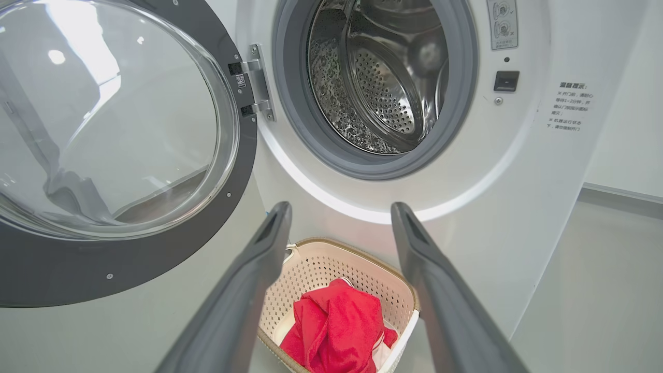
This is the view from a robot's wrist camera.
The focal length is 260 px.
Q: Tell me which of pixel column 491, row 186 and pixel column 198, row 291 is more distant from the lens.
A: Pixel column 198, row 291.
Q: Does pixel column 364, row 200 fall at a range of less than 700 millimetres from the camera?
A: Yes.
Q: depth of pixel column 456, row 129 relative to pixel column 513, row 94, how much more
A: 50 millimetres.
